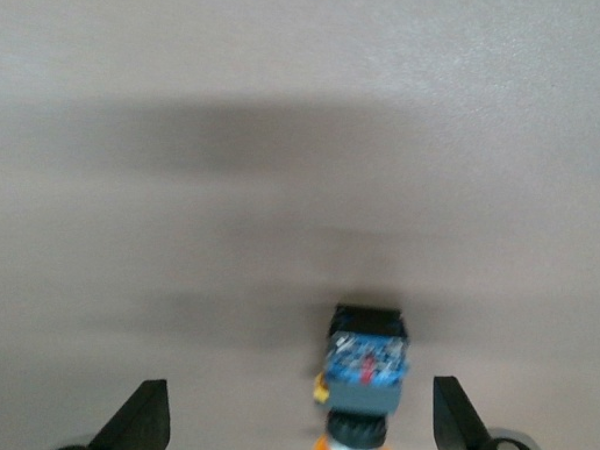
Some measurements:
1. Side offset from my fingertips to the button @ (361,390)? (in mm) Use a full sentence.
Measured sideways from the fingers, the position of the button @ (361,390) is 24 mm right.
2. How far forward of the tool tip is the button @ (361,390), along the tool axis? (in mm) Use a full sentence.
Moving straight along its axis, the tool tip reaches the level of the button @ (361,390) after 24 mm.
